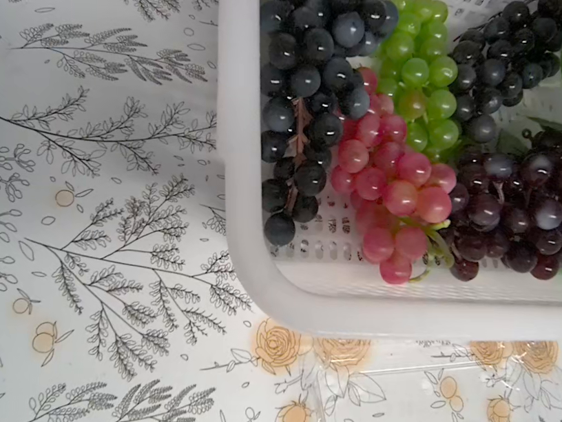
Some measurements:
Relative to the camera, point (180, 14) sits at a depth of 30.4 cm.
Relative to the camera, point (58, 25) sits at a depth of 27.5 cm.
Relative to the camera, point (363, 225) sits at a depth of 27.6 cm.
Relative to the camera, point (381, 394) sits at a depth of 28.1 cm.
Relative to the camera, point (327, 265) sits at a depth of 28.6 cm.
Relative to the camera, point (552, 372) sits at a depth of 32.5 cm.
